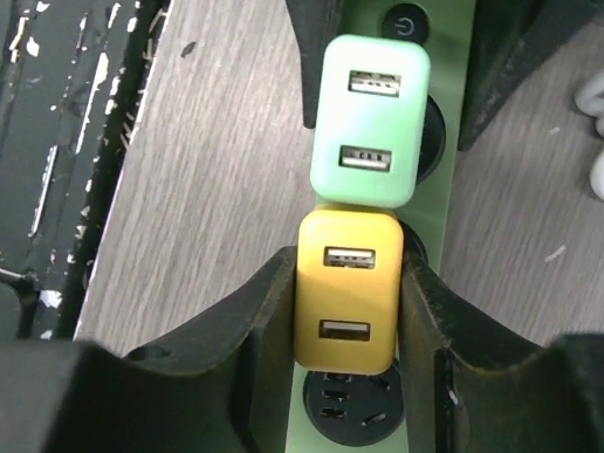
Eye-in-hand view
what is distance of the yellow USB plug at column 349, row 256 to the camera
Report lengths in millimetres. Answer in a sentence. Looking through the camera, the yellow USB plug at column 349, row 256 is about 121 millimetres away.
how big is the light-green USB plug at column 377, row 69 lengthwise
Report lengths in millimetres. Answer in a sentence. The length of the light-green USB plug at column 377, row 69 is about 39 millimetres.
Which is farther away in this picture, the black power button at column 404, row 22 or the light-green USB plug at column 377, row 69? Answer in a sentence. Depth comparison of the black power button at column 404, row 22 and the light-green USB plug at column 377, row 69: the farther is the black power button.
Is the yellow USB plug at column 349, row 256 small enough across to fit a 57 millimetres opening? yes
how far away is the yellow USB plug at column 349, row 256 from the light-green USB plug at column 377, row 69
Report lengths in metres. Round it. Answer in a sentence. A string stretched from the light-green USB plug at column 377, row 69 to the yellow USB plug at column 349, row 256 would measure 0.04 metres.
